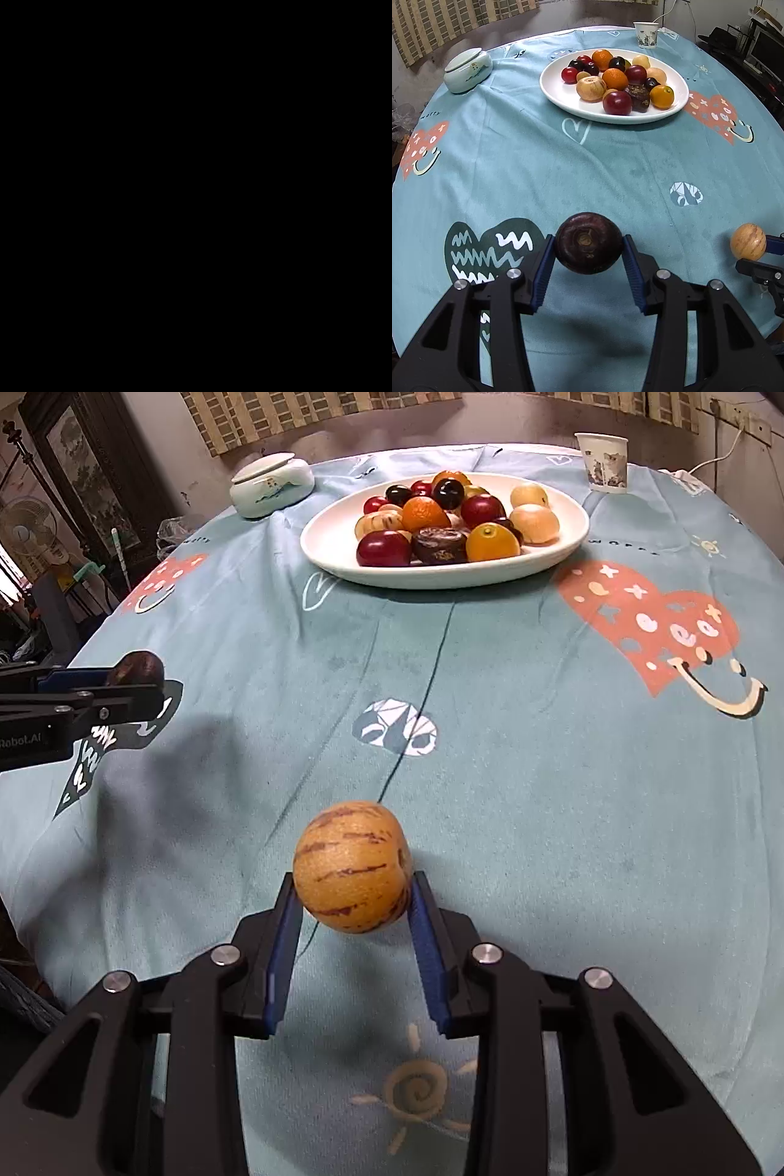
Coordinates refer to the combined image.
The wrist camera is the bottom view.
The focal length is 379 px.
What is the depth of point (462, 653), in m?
0.20
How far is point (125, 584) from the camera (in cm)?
138.5
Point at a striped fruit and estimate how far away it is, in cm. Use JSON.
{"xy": [352, 873], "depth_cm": 9.6}
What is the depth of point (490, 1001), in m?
0.06
